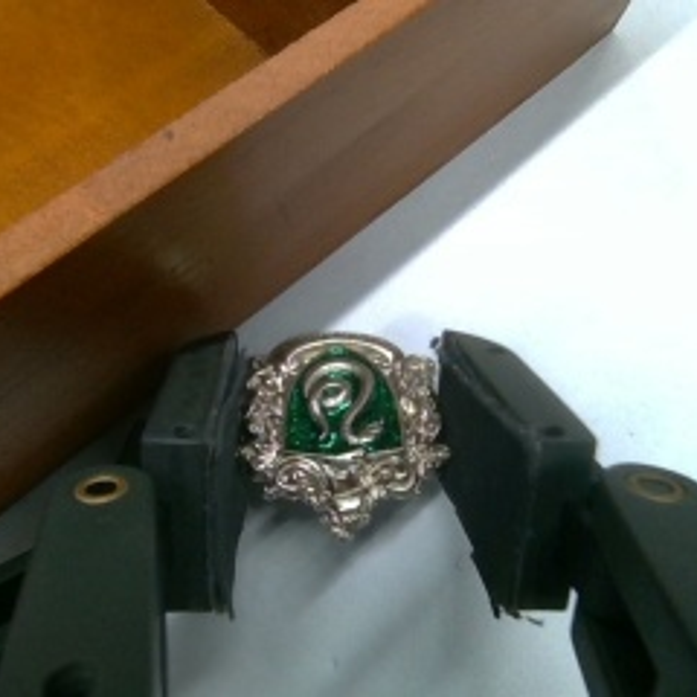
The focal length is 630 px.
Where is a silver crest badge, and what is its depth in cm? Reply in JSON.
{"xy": [341, 454], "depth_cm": 8.3}
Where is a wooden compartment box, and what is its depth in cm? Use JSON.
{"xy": [1, 190], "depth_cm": 12.7}
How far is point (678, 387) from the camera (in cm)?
11.4
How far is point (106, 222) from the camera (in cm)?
6.7
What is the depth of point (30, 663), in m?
0.047
